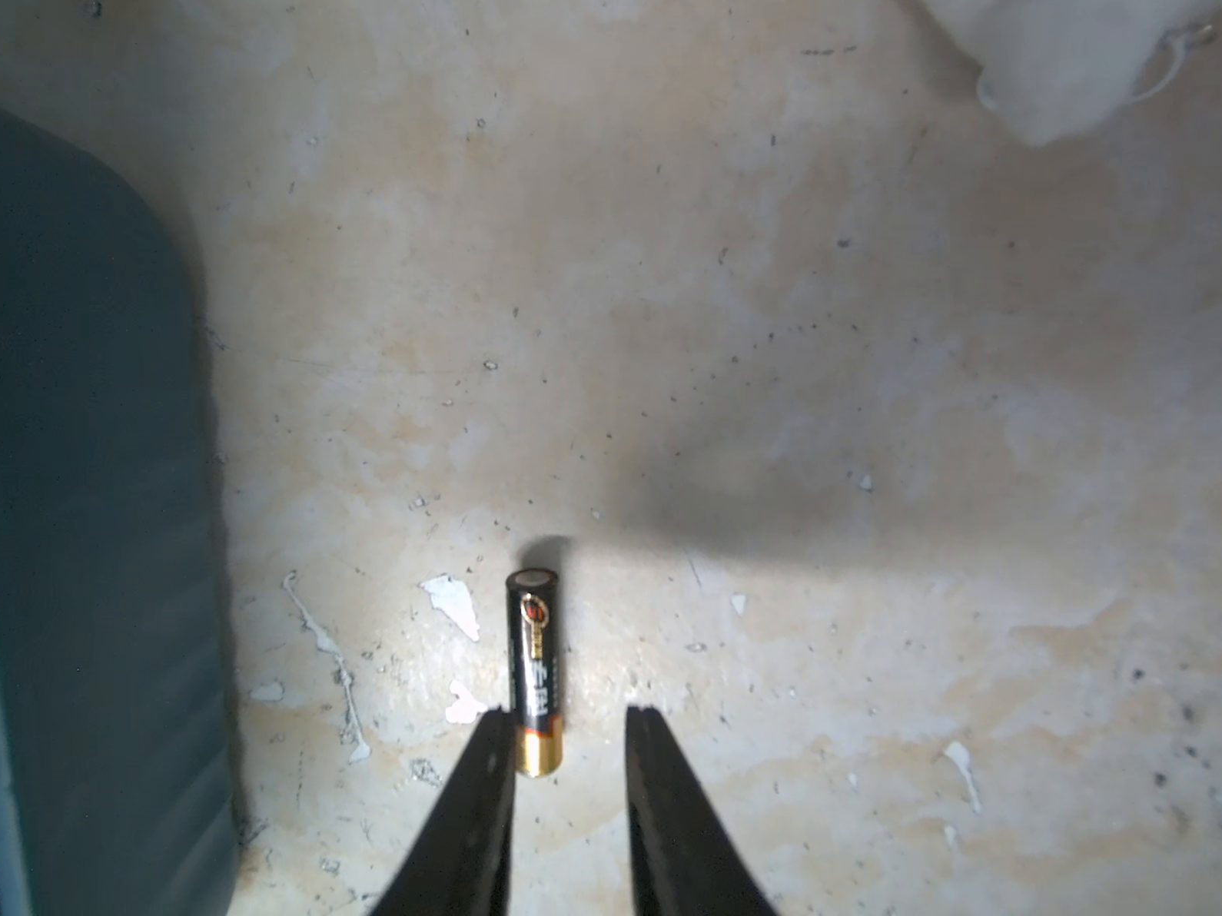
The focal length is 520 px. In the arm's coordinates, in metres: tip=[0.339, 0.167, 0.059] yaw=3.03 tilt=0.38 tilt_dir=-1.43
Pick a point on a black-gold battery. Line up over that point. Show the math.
Black-gold battery: at (534, 656)
Going straight down, the gripper lands at: (580, 628)
Error right in the image ~ -0.011 m
Error up in the image ~ -0.002 m
Image right, in the arm's axes = (cos(yaw), sin(yaw)) = (cos(3.03), sin(3.03)) = (-0.994, 0.111)
Image up, in the arm's axes = (-sin(yaw), cos(yaw)) = (-0.111, -0.994)
Move = error right * image right + error up * image up = -0.011 * (-0.994, 0.111) + (-0.002) * (-0.111, -0.994) = (0.011, 0.001) m
New position = tip + move = (0.339, 0.167) + (0.011, 0.001) = (0.350, 0.168) m
Distance to move = sqrt(0.011**2 + 0.001**2) = 0.011 m
Lined up to begin with (within 0.02 m)? 0.011 < 0.02, so yes
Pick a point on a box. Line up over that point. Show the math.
Box: at (74, 474)
Going straight down, the gripper lands at: (580, 628)
Error right in the image ~ -0.091 m
Error up in the image ~ 0.045 m
Image right, in the arm's axes = (cos(yaw), sin(yaw)) = (cos(3.03), sin(3.03)) = (-0.994, 0.111)
Image up, in the arm's axes = (-sin(yaw), cos(yaw)) = (-0.111, -0.994)
Move = error right * image right + error up * image up = -0.091 * (-0.994, 0.111) + 0.045 * (-0.111, -0.994) = (0.085, -0.055) m
New position = tip + move = (0.339, 0.167) + (0.085, -0.055) = (0.424, 0.112) m
Distance to move = sqrt(0.085**2 + (-0.055)**2) = 0.101 m
Lined up to begin with (within 0.02 m)? 0.101 >= 0.02, so no
